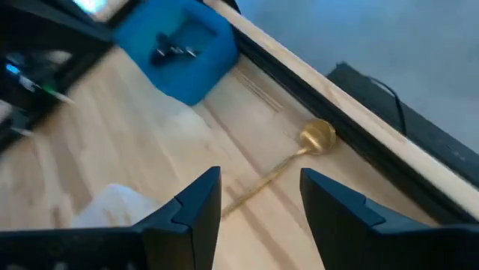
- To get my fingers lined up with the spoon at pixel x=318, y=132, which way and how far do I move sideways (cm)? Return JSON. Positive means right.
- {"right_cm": 7.1}
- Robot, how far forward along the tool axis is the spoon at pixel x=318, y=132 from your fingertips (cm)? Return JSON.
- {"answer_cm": 15.6}
